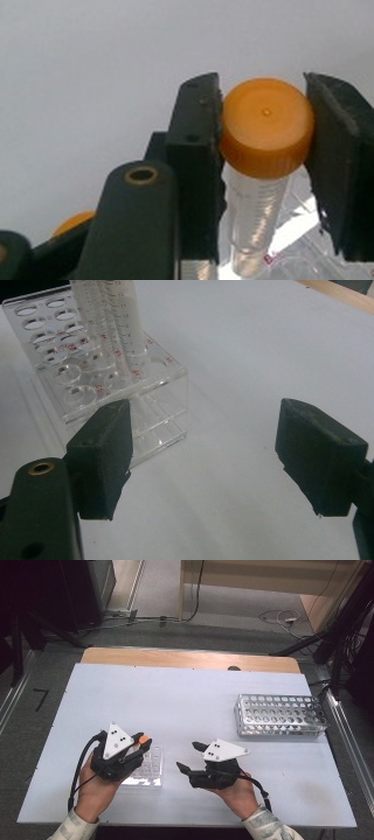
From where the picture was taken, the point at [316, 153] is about 10 cm away.
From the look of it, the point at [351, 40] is 29 cm from the camera.
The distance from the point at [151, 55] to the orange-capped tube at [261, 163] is 22 cm.
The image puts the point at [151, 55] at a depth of 30 cm.
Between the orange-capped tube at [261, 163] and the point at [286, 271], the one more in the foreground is the orange-capped tube at [261, 163].
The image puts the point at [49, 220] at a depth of 24 cm.
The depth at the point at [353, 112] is 8 cm.
